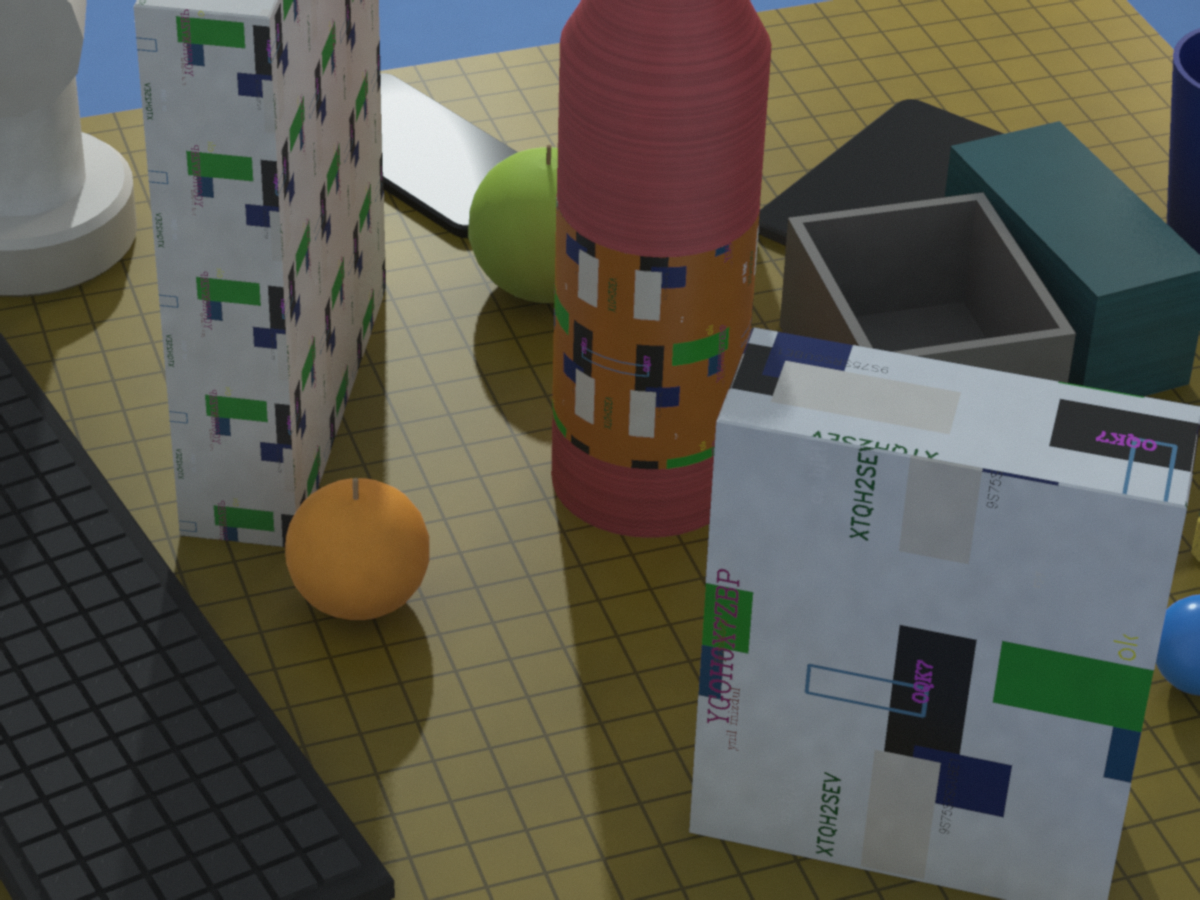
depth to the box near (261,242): 1.18 metres.
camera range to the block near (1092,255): 1.35 metres.
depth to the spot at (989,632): 1.04 metres.
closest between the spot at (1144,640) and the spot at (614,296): The spot at (1144,640).
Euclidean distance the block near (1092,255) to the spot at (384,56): 1.56 metres.
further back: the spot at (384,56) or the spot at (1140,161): The spot at (384,56).
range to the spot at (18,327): 1.40 metres.
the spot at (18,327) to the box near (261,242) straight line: 0.27 metres.
